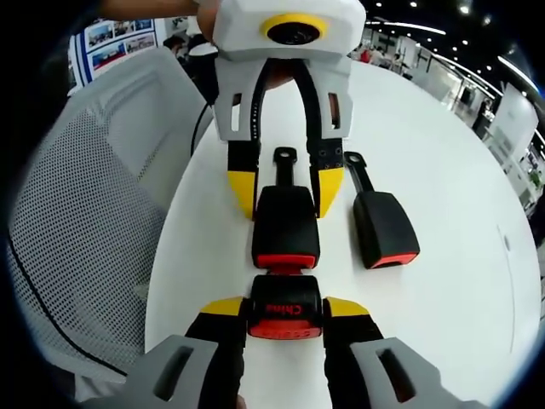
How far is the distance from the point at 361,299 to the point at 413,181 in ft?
0.62

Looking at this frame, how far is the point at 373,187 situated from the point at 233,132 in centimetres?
15.8

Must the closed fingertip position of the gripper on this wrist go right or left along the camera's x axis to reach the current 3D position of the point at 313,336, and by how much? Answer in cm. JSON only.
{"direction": "right", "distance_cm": 2.0}

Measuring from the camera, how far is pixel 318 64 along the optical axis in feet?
0.31

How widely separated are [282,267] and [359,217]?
0.09 m

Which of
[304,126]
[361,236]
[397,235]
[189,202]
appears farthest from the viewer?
[304,126]

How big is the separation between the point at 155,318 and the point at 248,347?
3.59 inches

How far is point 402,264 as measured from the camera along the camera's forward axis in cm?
13.8

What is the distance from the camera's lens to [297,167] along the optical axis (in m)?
0.21

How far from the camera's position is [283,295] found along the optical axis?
0.359ft

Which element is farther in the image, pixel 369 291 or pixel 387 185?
pixel 387 185

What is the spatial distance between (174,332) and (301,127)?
31.5 cm

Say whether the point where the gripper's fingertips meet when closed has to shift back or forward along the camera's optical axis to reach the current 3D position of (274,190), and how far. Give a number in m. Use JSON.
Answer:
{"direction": "forward", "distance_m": 0.037}

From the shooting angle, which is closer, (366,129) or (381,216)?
(381,216)

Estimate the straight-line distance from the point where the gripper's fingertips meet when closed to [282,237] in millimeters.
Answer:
43

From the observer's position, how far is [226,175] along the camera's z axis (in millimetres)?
208

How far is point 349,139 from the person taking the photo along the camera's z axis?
25.3 centimetres

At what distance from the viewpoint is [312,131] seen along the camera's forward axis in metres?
0.13

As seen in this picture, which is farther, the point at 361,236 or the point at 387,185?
the point at 387,185

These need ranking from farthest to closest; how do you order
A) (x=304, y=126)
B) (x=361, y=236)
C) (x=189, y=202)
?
(x=304, y=126), (x=189, y=202), (x=361, y=236)

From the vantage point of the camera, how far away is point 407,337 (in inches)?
4.08

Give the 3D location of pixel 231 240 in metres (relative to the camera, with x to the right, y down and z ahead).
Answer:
(-0.044, 0.027, 0.163)

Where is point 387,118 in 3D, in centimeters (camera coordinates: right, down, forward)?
(24.4, -20.8, 31.4)

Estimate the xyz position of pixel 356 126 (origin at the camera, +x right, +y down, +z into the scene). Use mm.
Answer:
(140, -152, 278)

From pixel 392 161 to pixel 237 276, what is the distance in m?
0.26

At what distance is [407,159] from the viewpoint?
0.768 ft

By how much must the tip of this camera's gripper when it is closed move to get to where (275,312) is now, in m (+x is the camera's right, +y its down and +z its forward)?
(-0.006, 0.002, -0.024)
